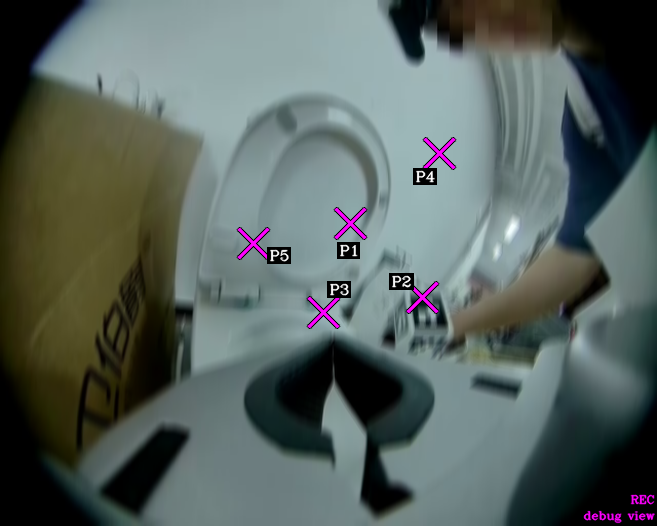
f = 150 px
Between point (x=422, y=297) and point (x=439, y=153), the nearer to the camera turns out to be point (x=422, y=297).
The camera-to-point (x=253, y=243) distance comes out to 23.2 cm.
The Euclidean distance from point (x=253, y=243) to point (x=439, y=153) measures 109.4 cm.
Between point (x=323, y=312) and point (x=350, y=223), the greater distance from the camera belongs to point (x=323, y=312).
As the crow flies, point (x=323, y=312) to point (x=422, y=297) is 26.6 cm.
